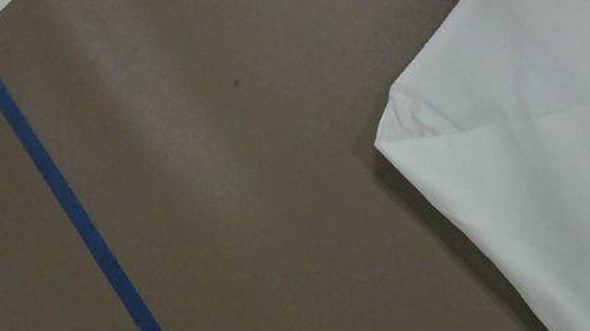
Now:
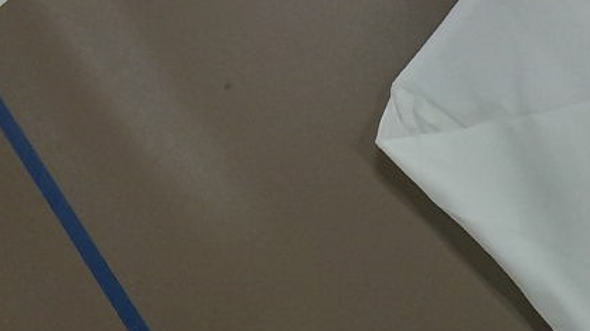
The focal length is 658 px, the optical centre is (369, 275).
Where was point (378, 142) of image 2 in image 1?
[377, 144]
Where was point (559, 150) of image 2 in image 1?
[559, 153]
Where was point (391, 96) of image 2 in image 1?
[389, 99]
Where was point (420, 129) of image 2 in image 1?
[419, 132]
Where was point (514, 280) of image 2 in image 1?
[513, 284]
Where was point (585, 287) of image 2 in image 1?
[585, 292]
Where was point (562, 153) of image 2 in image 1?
[562, 156]
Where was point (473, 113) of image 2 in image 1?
[473, 116]
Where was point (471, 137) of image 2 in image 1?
[471, 140]
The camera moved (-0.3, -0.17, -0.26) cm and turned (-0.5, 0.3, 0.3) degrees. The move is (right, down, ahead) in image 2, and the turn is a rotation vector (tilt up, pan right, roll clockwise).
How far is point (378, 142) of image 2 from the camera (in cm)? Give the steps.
Same point in image 1: (377, 144)
Lens distortion: small
With the camera's turn undone = (377, 144) rotated by (0.5, -0.3, -0.3) degrees = (373, 138)
Shift in x = 373 - 378 = -5 px, too small to triangulate
Depth by eye ~ 39.4 cm
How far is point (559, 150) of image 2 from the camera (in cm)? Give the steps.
Same point in image 1: (559, 153)
Lens distortion: small
With the camera's turn undone = (559, 153) rotated by (0.5, -0.3, -0.3) degrees = (555, 146)
Shift in x = 555 - 559 = -4 px, too small to triangulate
Depth by eye ~ 39.9 cm
